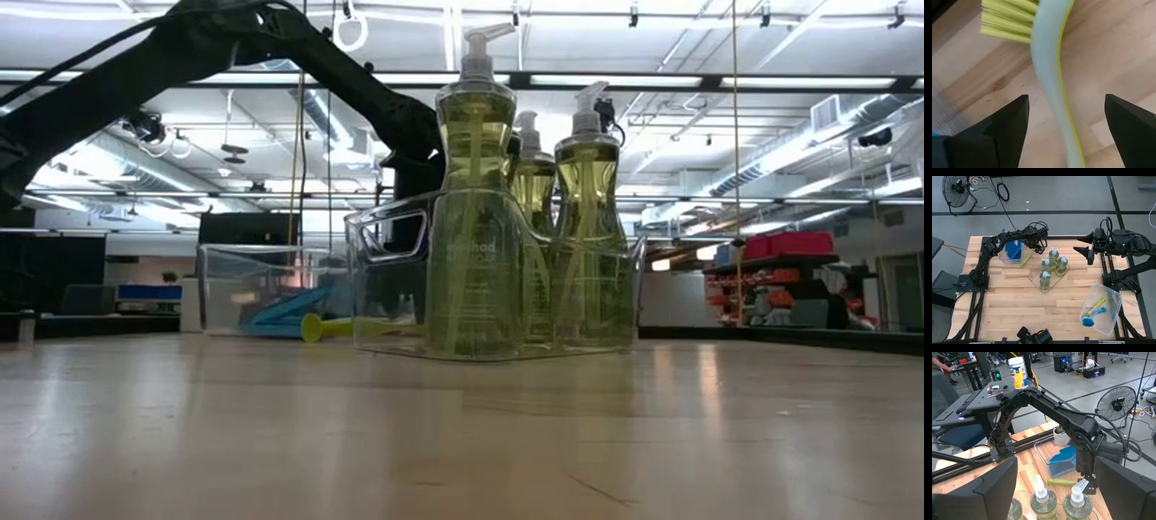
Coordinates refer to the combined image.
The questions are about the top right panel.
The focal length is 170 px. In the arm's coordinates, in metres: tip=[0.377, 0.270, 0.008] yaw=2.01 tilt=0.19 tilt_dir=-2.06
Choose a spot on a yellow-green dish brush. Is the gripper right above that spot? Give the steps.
Yellow-green dish brush: pixel (1047, 55)
Spot straight below the gripper: (1069, 98)
Error right in the picture ~ -0.012 m
Error up in the picture ~ 0.031 m
Picture right, in the arm's axes = (cos(yaw), sin(yaw)) = (cos(2.01), sin(2.01)) = (-0.425, 0.905)
Picture up, in the arm's axes = (-sin(yaw), cos(yaw)) = (-0.905, -0.425)
Move = error right * picture right + error up * picture up = -0.012 * (-0.425, 0.905) + 0.031 * (-0.905, -0.425) = (-0.023, -0.024) m
Goal = tip + move = (0.377, 0.270) + (-0.023, -0.024) = (0.354, 0.246) m
Distance to move = sqrt((-0.023)**2 + (-0.024)**2) = 0.033 m
Lined up (within 0.02 m)? 0.033 >= 0.02, so no
